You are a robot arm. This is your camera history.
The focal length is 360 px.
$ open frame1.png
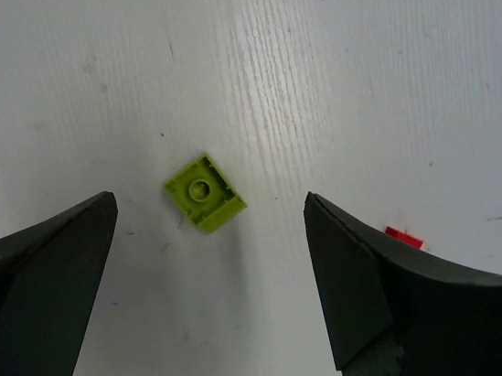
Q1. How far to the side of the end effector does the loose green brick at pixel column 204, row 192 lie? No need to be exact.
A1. left by 6 millimeters

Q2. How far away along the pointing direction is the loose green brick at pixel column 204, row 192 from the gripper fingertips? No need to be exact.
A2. 37 millimeters

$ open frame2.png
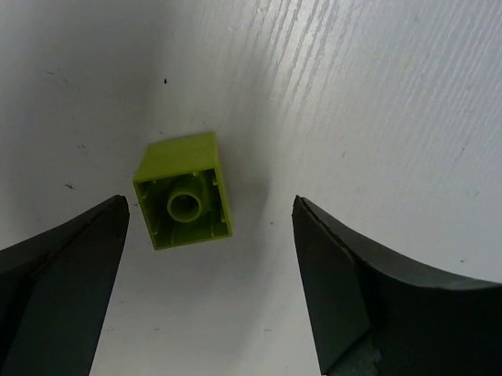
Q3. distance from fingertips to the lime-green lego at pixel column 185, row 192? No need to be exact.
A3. 19 millimeters

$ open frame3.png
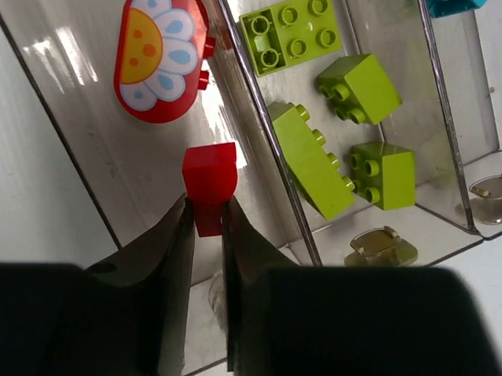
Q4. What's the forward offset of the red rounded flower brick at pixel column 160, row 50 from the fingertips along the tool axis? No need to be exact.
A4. 58 millimeters

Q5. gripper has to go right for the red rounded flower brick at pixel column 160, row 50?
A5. no

